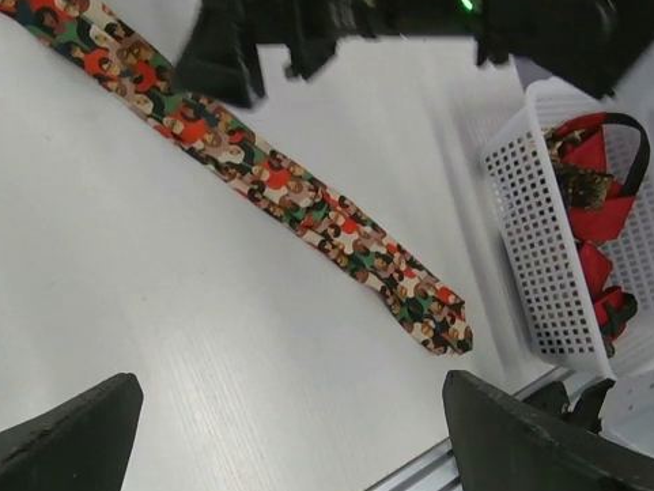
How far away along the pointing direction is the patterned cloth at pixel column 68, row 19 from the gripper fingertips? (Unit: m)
0.357
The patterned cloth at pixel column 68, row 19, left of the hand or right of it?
left
